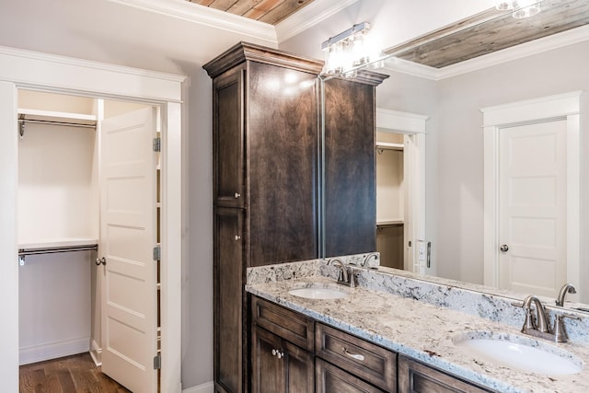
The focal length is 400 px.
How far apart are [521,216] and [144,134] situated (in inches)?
89.5

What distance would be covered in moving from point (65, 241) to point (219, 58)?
6.70 ft

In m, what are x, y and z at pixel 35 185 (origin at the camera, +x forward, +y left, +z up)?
(3.49, 2.25, 0.10)

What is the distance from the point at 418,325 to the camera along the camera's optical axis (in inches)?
62.6

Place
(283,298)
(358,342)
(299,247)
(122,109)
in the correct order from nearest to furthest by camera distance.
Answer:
(358,342)
(283,298)
(299,247)
(122,109)

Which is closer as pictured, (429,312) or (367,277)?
(429,312)

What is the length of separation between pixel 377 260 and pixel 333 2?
1.61m

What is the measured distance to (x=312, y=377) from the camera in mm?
1822

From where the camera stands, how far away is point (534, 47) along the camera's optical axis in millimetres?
1604

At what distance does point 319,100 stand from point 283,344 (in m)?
1.51

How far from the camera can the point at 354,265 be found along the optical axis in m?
2.46

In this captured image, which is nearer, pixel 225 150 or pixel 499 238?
pixel 499 238

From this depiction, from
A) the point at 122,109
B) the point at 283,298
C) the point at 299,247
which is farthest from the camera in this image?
the point at 122,109

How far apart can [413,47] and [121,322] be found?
269 cm

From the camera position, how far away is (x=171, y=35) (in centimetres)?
259

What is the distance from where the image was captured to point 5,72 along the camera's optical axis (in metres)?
2.08

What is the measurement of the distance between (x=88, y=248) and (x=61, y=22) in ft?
6.22

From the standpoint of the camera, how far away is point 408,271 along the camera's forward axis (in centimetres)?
214

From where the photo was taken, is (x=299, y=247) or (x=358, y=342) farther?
(x=299, y=247)

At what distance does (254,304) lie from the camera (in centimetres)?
232

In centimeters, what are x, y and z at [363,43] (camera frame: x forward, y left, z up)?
(236, -40, 90)

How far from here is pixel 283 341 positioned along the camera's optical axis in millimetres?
2031

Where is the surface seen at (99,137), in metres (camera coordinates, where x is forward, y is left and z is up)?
(3.21, 1.55, 0.47)
